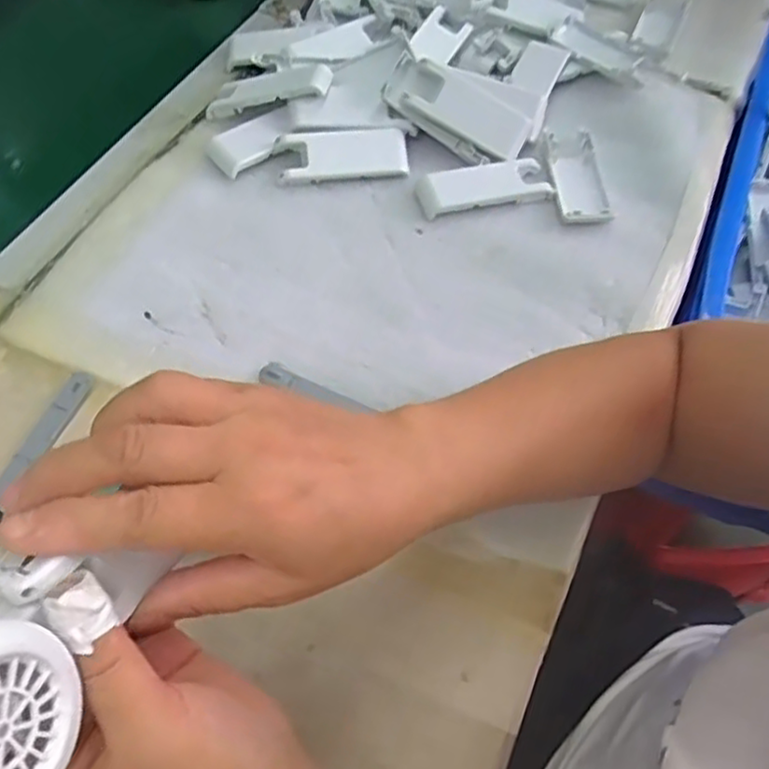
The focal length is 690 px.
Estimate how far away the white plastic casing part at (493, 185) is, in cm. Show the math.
Edge pixels: (421, 208), (550, 184)
True size: about 10.2 cm
Apparent size = sqrt((550 - 421)^2 + (208 - 184)^2) = 131 px
Distance = focal length * true size / apparent size = 690 * 10.2 / 131 = 53.7 cm
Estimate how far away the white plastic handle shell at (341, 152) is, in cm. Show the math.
Edge pixels: (273, 154), (406, 145)
True size: about 10.5 cm
Apparent size = sqrt((406 - 273)^2 + (154 - 145)^2) = 133 px
Distance = focal length * true size / apparent size = 690 * 10.5 / 133 = 54.5 cm
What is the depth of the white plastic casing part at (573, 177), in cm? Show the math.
Edge pixels: (564, 135), (588, 224)
True size: about 7.2 cm
Apparent size = sqrt((588 - 564)^2 + (224 - 135)^2) = 92 px
Distance = focal length * true size / apparent size = 690 * 7.2 / 92 = 54.0 cm
